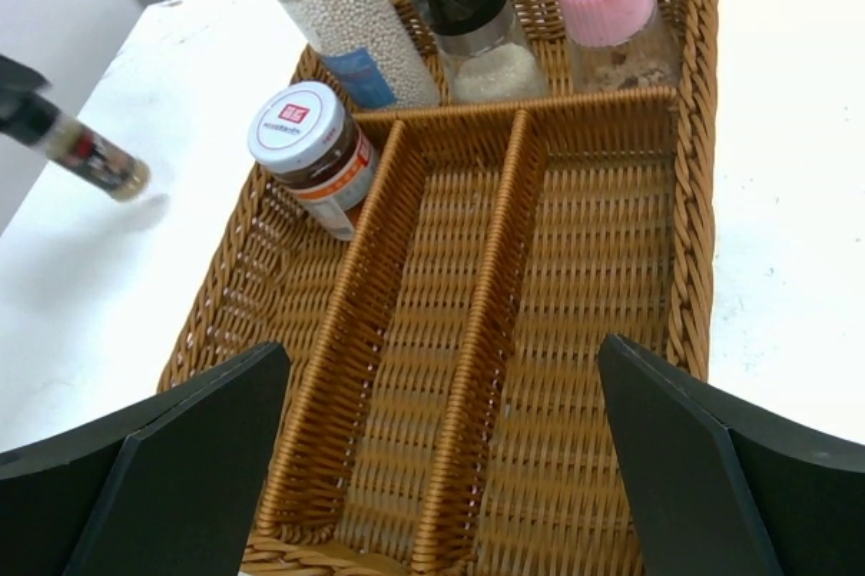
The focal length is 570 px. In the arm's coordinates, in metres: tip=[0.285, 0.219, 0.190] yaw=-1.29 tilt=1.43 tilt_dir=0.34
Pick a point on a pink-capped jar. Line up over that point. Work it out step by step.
Pink-capped jar: at (619, 37)
Going straight down, the gripper lands at: (570, 474)
Gap right in the picture ≈ 0.066 m
Gap up in the picture ≈ 0.193 m
Picture right, in the arm's axes = (cos(yaw), sin(yaw)) = (cos(-1.29), sin(-1.29)) = (0.277, -0.961)
Picture up, in the arm's axes = (-sin(yaw), cos(yaw)) = (0.961, 0.277)
Move = gap right * picture right + gap up * picture up = 0.066 * (0.277, -0.961) + 0.193 * (0.961, 0.277) = (0.204, -0.010) m
Target = tip + move = (0.285, 0.219) + (0.204, -0.010) = (0.489, 0.209) m
Distance to move = sqrt(0.204^2 + (-0.010)^2) = 0.204 m
Lined up to begin with (within 0.02 m)? 0.204 >= 0.02, so no
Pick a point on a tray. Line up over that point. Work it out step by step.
Tray: at (444, 480)
Going straight down, the gripper lands at: (570, 474)
Gap right in the picture ≈ -0.044 m
Gap up in the picture ≈ -0.009 m
Picture right, in the arm's axes = (cos(yaw), sin(yaw)) = (cos(-1.29), sin(-1.29)) = (0.277, -0.961)
Picture up, in the arm's axes = (-sin(yaw), cos(yaw)) = (0.961, 0.277)
Move = gap right * picture right + gap up * picture up = -0.044 * (0.277, -0.961) + (-0.009) * (0.961, 0.277) = (-0.021, 0.040) m
Target = tip + move = (0.285, 0.219) + (-0.021, 0.040) = (0.264, 0.259) m
Distance to move = sqrt((-0.021)^2 + 0.040^2) = 0.045 m
Lined up to begin with (within 0.02 m)? 0.045 >= 0.02, so no
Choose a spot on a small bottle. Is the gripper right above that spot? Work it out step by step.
Small bottle: at (307, 141)
Going straight down, the gripper lands at: (570, 474)
Gap right in the picture ≈ -0.108 m
Gap up in the picture ≈ 0.171 m
Picture right, in the arm's axes = (cos(yaw), sin(yaw)) = (cos(-1.29), sin(-1.29)) = (0.277, -0.961)
Picture up, in the arm's axes = (-sin(yaw), cos(yaw)) = (0.961, 0.277)
Move = gap right * picture right + gap up * picture up = -0.108 * (0.277, -0.961) + 0.171 * (0.961, 0.277) = (0.134, 0.151) m
Target = tip + move = (0.285, 0.219) + (0.134, 0.151) = (0.419, 0.370) m
Distance to move = sqrt(0.134^2 + 0.151^2) = 0.202 m
Lined up (within 0.02 m)? 0.202 >= 0.02, so no
